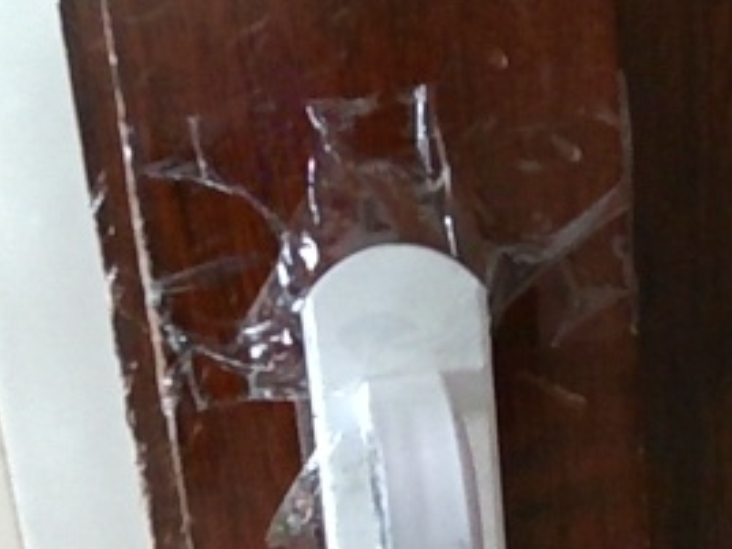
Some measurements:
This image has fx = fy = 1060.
- Distance of the spot at [72, 400] from the lens in centimeters? Digits only.
= 23.5
- For the log: distance between the spot at [127, 498] and the spot at [162, 501] in centimeters? Digits only.
= 5.3
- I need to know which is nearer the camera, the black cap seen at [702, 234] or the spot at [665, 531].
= not found
